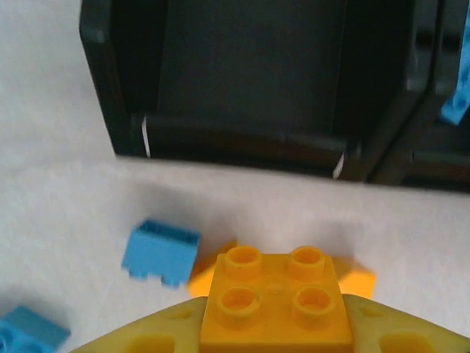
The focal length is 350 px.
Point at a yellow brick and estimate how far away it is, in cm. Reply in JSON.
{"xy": [276, 334], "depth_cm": 6.8}
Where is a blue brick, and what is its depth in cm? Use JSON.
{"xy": [160, 250], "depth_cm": 16.3}
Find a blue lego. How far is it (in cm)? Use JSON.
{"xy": [27, 340], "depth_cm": 16.9}
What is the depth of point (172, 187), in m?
0.19
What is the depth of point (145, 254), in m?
0.16
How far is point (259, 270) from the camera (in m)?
0.08
